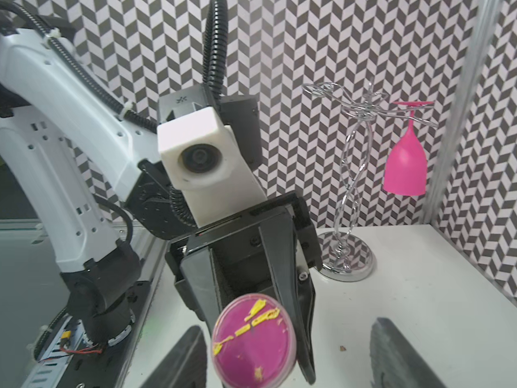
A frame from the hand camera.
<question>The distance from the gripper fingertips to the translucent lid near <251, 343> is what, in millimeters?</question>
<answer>22</answer>
